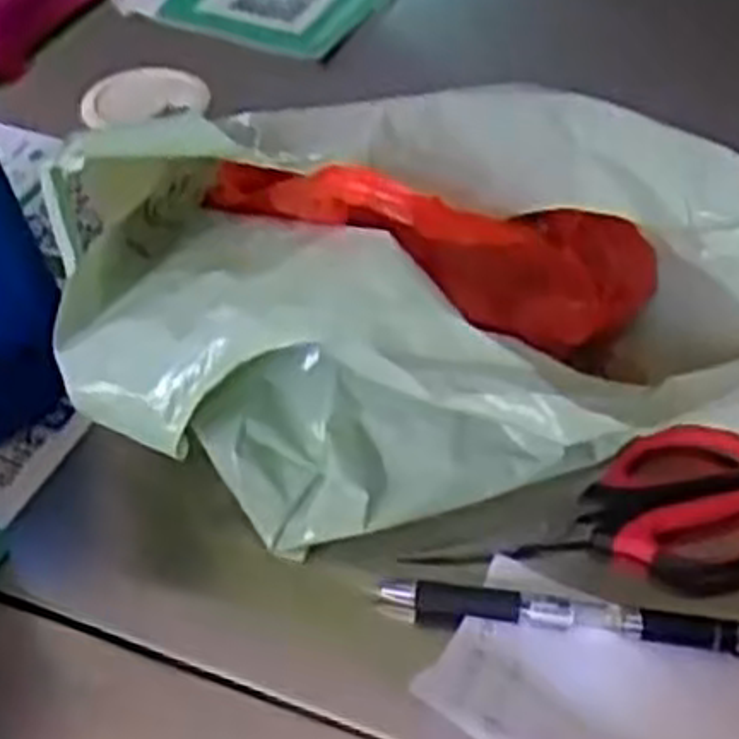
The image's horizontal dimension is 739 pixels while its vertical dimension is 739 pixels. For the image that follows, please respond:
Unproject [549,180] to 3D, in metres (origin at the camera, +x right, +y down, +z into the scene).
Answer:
(0.071, -0.074, 0.472)

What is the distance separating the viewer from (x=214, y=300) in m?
0.427

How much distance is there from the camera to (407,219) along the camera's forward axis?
0.414m

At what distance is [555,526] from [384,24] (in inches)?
17.48

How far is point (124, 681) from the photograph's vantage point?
0.419m

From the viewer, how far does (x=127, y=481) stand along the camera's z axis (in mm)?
515

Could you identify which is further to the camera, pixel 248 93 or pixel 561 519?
pixel 248 93

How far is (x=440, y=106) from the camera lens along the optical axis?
0.462 meters

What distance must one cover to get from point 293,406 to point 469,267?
91 mm

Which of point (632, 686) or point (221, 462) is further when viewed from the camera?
point (221, 462)

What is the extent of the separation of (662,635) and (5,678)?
0.759ft

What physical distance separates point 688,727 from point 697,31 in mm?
777

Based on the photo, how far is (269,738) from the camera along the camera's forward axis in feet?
1.326

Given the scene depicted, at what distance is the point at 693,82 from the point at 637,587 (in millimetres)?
782

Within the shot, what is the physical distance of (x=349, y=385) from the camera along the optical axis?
0.461 m

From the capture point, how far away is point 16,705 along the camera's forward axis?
416mm

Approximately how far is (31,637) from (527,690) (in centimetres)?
17.9

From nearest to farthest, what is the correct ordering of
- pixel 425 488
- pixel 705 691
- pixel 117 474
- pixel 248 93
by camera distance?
pixel 705 691
pixel 425 488
pixel 117 474
pixel 248 93

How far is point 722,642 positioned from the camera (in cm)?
41.4

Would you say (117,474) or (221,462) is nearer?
(221,462)

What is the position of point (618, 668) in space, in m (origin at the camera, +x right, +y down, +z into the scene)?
(0.087, 0.105, 0.415)

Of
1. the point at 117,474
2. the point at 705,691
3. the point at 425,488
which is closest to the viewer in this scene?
the point at 705,691

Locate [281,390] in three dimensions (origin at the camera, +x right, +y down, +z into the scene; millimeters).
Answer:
(-35, 9, 477)
